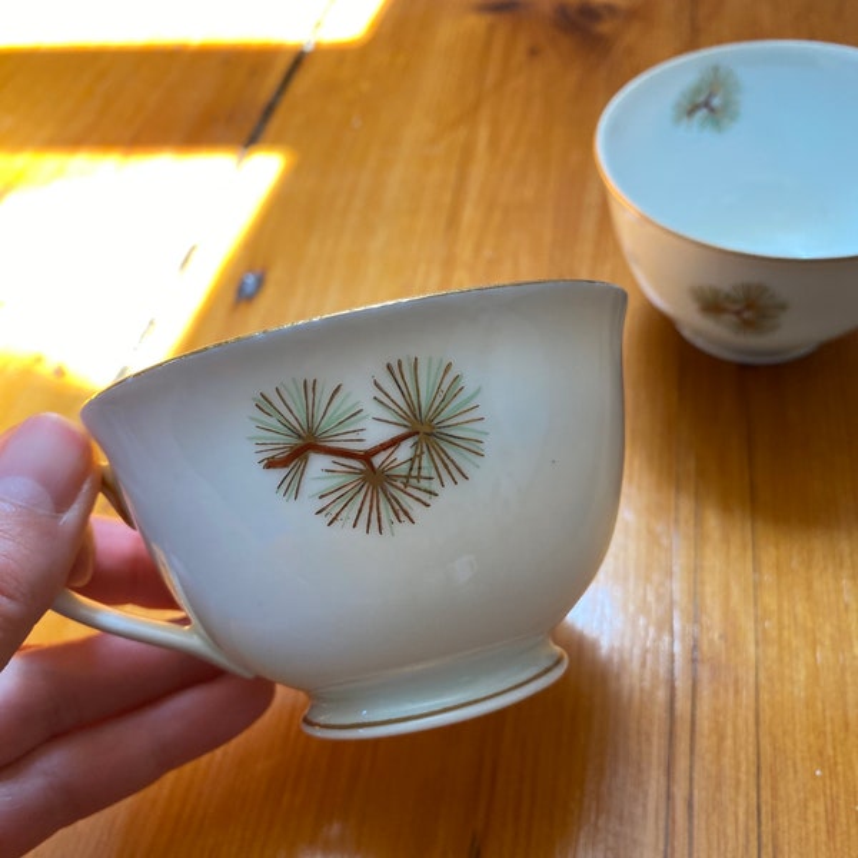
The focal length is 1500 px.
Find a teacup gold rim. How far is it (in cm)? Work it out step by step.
Pixel: (352, 312)
Endpoints: (86, 402), (618, 286)
Apparent size = √((618 - 86)² + (402 - 286)²) = 544 px
Actual size ≈ 8.5 cm
Distance = focal length · actual size / apparent size = 1500 · 8.5 / 544 = 23.4 cm
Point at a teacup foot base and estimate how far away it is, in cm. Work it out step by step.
Pixel: (436, 692)
Endpoints: (302, 724), (565, 661)
Apparent size = √((565 - 302)² + (724 - 661)²) = 270 px
Actual size ≈ 4.9 cm
Distance = focal length · actual size / apparent size = 1500 · 4.9 / 270 = 27.2 cm
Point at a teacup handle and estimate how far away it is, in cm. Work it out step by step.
Pixel: (139, 622)
Endpoints: (102, 468), (242, 675)
Apparent size = √((242 - 102)² + (675 - 468)²) = 250 px
Actual size ≈ 4.6 cm
Distance = focal length · actual size / apparent size = 1500 · 4.6 / 250 = 27.6 cm
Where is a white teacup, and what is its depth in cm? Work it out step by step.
Pixel: (378, 496)
Endpoints: (56, 604), (622, 432)
Apparent size = √((622 - 56)² + (604 - 432)²) = 592 px
Actual size ≈ 9.9 cm
Distance = focal length · actual size / apparent size = 1500 · 9.9 / 592 = 25.1 cm
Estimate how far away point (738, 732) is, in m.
0.283
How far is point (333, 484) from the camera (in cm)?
24.8
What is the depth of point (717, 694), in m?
0.290
